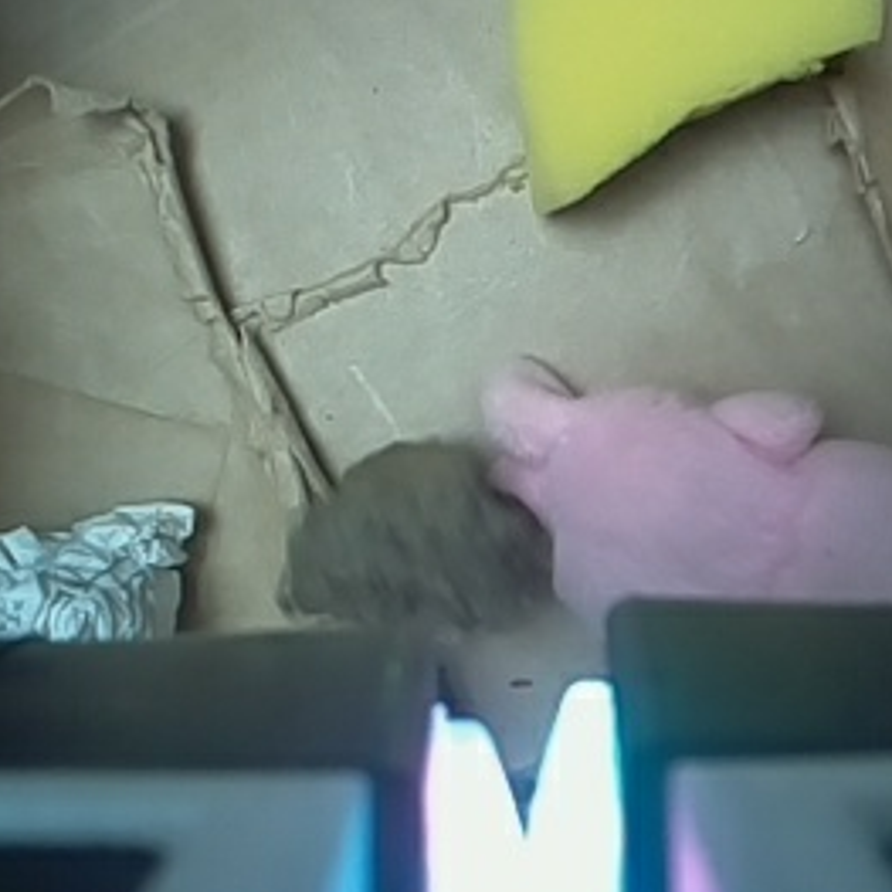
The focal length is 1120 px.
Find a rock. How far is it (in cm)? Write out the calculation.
Position in the image: (415, 534)
Edge pixels: (289, 540), (547, 540)
Apparent size = 547 - 289 = 258 px
Actual size ≈ 4.0 cm
Depth = focal length · actual size / apparent size = 1120 · 4.0 / 258 = 17.4 cm
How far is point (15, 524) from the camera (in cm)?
20.5
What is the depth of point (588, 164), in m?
0.165
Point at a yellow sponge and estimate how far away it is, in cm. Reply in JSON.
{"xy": [693, 11], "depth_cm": 15.7}
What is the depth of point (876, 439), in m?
0.188
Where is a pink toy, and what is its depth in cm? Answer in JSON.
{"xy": [808, 513], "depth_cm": 16.0}
